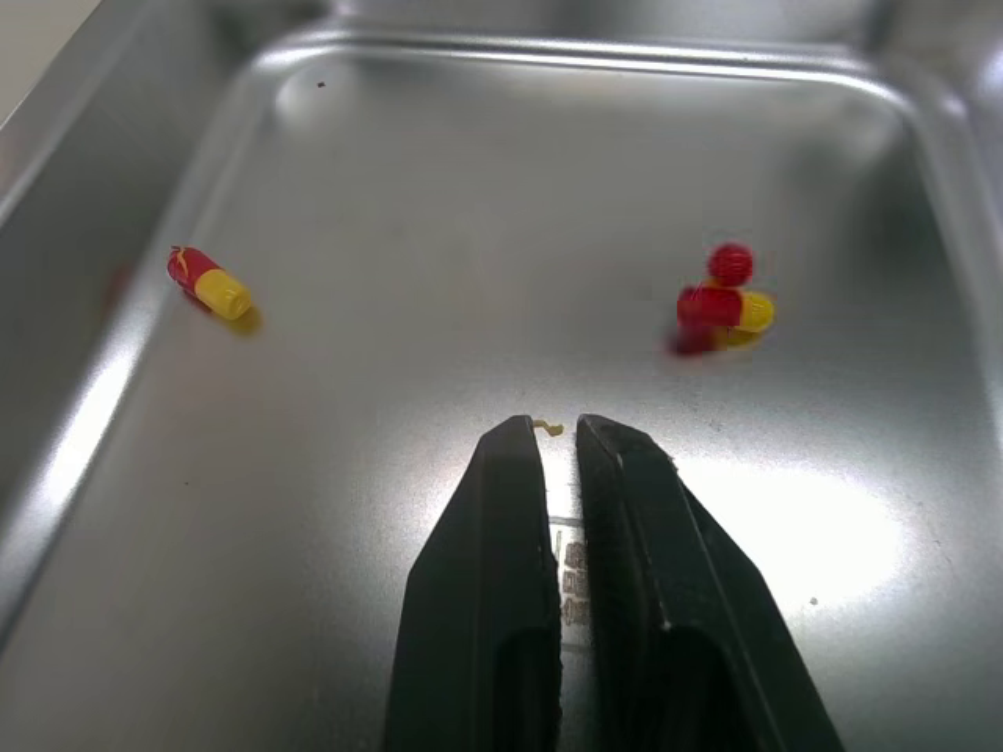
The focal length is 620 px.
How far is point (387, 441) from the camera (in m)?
0.104
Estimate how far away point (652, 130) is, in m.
0.141
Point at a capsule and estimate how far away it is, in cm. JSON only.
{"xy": [193, 270], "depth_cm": 11.2}
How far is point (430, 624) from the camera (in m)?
0.060
